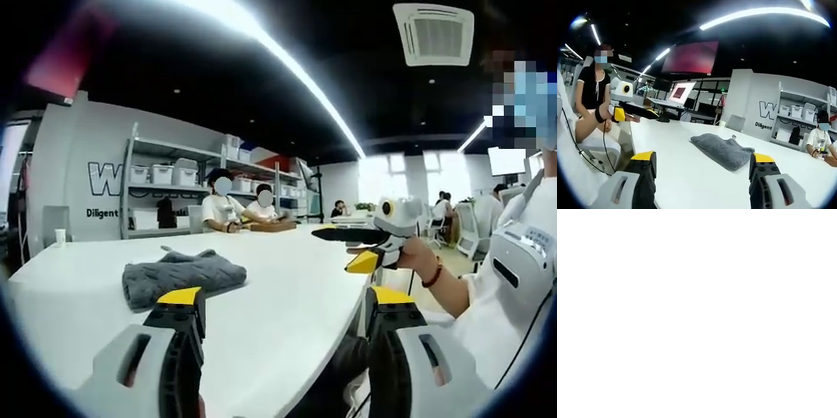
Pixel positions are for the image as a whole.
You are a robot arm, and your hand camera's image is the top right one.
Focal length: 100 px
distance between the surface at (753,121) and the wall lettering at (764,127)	0.39 metres
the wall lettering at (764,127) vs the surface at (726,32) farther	the wall lettering at (764,127)
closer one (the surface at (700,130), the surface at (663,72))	the surface at (700,130)
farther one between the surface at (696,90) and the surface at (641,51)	the surface at (696,90)
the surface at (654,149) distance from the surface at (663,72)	0.91 metres
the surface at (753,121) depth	2.48 metres
